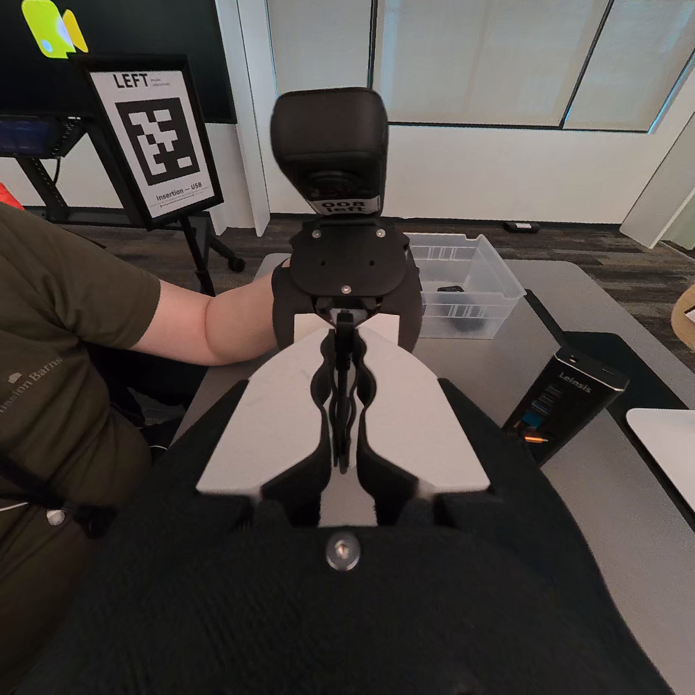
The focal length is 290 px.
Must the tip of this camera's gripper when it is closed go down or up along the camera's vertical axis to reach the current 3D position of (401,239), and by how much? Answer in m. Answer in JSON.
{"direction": "up", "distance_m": 0.059}

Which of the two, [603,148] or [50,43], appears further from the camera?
[603,148]

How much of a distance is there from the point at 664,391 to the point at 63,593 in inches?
31.58

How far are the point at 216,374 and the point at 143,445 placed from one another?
155 millimetres

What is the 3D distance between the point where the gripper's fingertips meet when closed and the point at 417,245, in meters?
0.509

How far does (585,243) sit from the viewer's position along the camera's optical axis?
2572 mm

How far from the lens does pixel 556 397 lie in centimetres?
26.0

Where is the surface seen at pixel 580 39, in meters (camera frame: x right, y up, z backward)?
(1.623, 2.145, -2.032)

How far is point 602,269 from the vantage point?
7.306 ft

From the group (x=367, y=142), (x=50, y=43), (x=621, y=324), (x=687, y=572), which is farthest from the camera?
(x=50, y=43)

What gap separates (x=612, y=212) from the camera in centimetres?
271.5

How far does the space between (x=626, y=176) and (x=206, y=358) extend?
144.30 inches

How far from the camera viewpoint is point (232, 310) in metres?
0.398

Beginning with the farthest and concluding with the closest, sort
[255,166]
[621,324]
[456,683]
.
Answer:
[255,166], [621,324], [456,683]

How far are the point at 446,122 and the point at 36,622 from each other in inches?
123.73

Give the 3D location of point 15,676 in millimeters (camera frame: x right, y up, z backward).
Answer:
(-329, -326, -289)

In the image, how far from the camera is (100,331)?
0.344 metres

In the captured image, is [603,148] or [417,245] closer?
[417,245]

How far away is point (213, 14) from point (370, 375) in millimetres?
1441

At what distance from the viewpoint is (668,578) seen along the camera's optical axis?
0.270m

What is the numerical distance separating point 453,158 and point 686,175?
1.762 metres

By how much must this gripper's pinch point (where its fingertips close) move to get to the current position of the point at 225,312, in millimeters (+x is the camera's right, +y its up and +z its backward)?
(-168, 41, -259)

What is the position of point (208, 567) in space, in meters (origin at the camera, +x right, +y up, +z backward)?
(-0.023, -0.036, -0.048)

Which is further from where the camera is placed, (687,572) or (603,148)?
(603,148)

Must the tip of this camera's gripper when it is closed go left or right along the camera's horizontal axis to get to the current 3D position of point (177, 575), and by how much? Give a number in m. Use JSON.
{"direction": "left", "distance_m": 0.027}

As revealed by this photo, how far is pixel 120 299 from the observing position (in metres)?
0.342

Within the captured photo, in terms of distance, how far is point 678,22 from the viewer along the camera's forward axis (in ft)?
6.448
